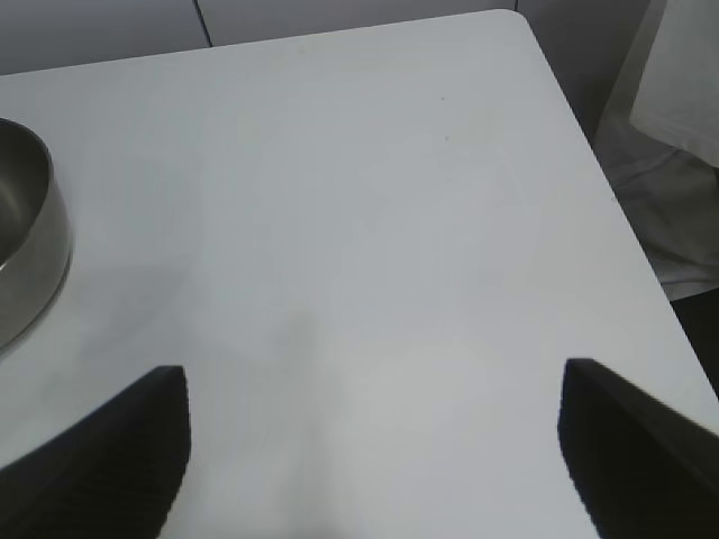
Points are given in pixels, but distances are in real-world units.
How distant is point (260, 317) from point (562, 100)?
36.6 cm

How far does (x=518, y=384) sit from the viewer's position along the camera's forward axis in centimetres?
36.6

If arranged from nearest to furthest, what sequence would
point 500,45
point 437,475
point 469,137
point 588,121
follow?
point 437,475 < point 469,137 < point 500,45 < point 588,121

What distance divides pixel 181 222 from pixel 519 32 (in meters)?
0.434

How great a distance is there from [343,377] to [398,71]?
1.196 feet

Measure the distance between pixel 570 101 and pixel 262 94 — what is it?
45.7 centimetres

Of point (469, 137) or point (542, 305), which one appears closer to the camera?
point (542, 305)

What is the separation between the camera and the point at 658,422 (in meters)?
0.091

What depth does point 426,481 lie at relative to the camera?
329 millimetres

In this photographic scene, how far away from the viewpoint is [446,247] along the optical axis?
1.459ft

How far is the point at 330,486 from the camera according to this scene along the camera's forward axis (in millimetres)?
329

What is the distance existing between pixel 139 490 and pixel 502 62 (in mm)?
599

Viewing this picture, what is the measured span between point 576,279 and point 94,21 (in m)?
0.580

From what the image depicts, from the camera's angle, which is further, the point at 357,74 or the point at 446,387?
the point at 357,74

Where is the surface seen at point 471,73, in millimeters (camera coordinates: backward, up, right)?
(-600, 191, 112)

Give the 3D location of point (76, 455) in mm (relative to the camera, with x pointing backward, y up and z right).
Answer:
(-84, -29, -41)

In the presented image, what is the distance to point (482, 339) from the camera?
15.32 inches

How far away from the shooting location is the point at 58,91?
60.6 centimetres

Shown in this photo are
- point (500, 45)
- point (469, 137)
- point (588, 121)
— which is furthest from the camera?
point (588, 121)

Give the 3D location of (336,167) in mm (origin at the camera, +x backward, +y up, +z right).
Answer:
(-511, 79, -24)

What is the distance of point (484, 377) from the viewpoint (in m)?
0.370

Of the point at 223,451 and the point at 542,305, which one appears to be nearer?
the point at 223,451

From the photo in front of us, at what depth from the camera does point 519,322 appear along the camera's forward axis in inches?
15.63
